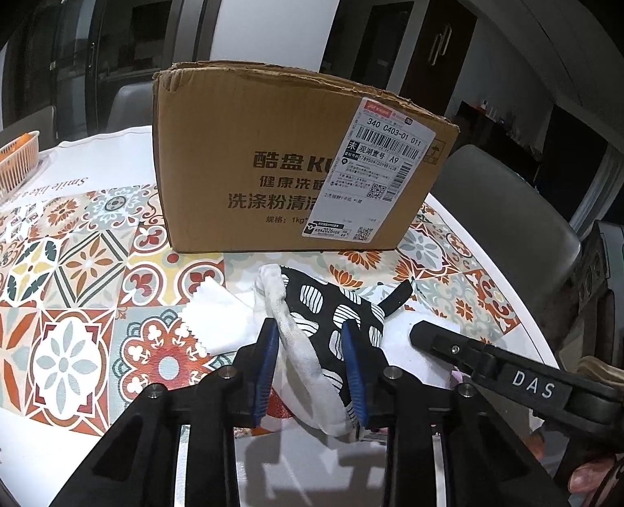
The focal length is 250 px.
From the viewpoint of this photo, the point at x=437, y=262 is 28.0 centimeters away.
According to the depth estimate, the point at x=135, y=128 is 41.8 centimeters from the camera.
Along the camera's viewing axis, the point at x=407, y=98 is 203.7 centimeters out.
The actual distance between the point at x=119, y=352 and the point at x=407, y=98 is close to 274.5 centimeters.
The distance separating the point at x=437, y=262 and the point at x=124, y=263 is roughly 33.7 centimeters.
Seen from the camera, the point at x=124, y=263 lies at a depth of 17.6 centimeters.
